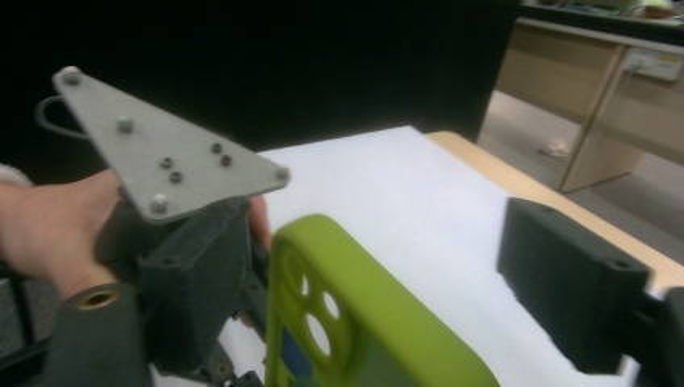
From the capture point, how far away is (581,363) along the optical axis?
0.229 ft

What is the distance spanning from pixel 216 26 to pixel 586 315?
0.877 meters

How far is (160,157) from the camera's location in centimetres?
12.8

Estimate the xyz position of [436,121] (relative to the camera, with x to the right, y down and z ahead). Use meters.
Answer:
(0.374, -0.286, 1.385)

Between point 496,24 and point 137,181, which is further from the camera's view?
point 496,24

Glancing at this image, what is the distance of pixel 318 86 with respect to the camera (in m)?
1.016

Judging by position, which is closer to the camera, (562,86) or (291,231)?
(291,231)

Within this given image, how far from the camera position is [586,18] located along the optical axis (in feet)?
3.307

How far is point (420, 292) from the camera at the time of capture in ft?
1.079

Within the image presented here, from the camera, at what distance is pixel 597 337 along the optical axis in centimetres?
6.7

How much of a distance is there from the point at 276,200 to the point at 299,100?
0.628m

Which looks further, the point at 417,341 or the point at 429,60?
the point at 429,60

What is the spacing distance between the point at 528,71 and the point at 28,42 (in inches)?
72.51

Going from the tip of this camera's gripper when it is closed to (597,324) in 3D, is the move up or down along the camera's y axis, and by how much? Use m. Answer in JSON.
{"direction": "down", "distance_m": 0.018}

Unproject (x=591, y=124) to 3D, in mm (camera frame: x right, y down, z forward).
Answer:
(1066, -295, 1486)

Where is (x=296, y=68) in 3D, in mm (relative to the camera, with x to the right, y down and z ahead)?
(-123, -338, 944)

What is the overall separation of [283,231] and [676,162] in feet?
5.632

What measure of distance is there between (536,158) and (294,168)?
1.841 m

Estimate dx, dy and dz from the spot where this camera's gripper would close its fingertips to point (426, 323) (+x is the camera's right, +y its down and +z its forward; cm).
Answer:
(0.8, 2.0, -4.1)

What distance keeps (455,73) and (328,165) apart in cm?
97.2

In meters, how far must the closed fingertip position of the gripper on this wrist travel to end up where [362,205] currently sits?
0.326

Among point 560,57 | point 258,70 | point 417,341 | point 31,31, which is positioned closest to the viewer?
point 417,341

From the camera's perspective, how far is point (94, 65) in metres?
0.684

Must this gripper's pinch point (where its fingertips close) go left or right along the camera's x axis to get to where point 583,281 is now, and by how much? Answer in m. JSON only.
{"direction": "right", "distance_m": 0.038}

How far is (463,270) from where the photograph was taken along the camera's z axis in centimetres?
35.4

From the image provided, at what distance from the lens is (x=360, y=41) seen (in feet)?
3.328

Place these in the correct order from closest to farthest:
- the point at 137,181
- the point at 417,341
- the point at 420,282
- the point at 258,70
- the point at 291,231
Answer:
the point at 417,341
the point at 291,231
the point at 137,181
the point at 420,282
the point at 258,70
